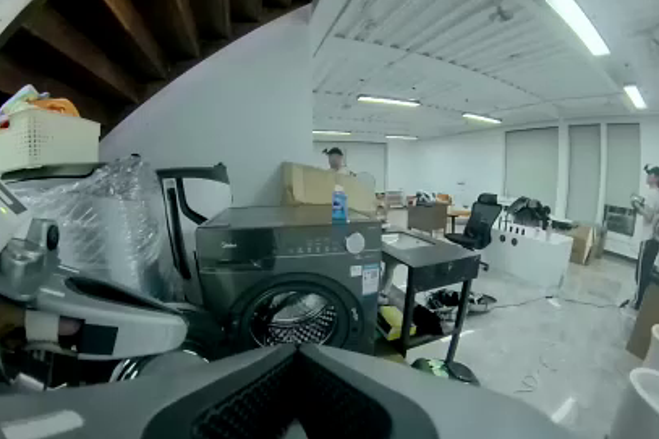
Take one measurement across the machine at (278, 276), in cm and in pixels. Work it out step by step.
True size ≈ 55.8 cm
Opposite edges: (199, 275), (377, 278)
Apparent size = √((377 - 199)² + (278 - 275)²) = 178 px
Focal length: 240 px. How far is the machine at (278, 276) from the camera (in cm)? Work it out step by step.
Distance = focal length · true size / apparent size = 240 · 55.8 / 178 = 75.2 cm
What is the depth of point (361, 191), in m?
1.43
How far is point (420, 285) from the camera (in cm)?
113.0
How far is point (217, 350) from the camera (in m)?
0.66
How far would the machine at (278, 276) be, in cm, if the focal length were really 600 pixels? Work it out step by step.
Distance = focal length · true size / apparent size = 600 · 55.8 / 178 = 188.1 cm
